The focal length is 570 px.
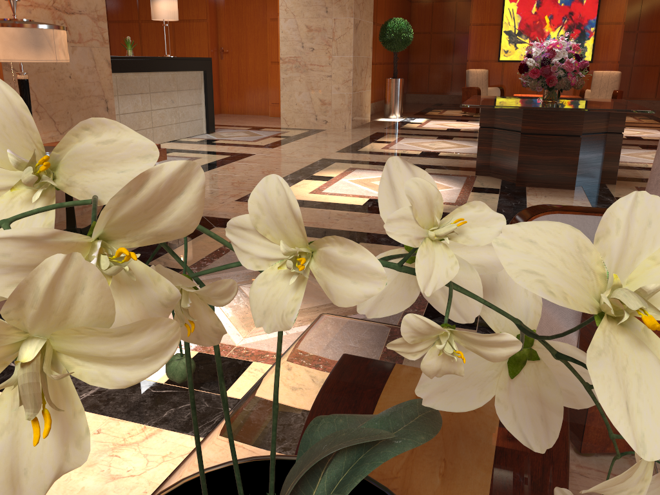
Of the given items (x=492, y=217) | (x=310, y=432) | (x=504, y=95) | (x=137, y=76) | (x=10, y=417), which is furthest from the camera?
(x=504, y=95)

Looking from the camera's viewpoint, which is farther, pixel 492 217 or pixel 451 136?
pixel 451 136

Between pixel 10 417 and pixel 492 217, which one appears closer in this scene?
pixel 10 417

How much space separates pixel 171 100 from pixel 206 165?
2.20 m

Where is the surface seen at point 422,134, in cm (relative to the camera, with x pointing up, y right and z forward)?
(144, 148, 914)

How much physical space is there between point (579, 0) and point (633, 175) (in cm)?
795

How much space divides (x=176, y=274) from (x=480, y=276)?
13.0 inches

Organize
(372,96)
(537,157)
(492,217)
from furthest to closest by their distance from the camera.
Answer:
(372,96)
(537,157)
(492,217)

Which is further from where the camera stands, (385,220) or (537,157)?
(537,157)

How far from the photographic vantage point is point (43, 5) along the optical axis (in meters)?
3.74

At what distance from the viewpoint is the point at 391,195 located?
508 millimetres

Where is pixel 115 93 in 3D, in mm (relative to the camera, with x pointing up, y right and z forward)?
(1577, -2577, 6847)

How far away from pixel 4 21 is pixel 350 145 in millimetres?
5484

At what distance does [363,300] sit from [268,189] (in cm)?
8

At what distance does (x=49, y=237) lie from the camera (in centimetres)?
25

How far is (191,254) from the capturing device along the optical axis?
11.2ft

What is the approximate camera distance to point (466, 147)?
25.6 ft

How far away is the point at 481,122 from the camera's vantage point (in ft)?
18.7

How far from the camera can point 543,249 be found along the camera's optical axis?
0.31 meters

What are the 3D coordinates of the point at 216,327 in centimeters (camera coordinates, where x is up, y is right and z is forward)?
(-7, -7, 37)

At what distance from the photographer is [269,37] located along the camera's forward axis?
11.2 meters

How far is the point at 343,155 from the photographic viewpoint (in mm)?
7059

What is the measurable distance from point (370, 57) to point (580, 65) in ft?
18.2
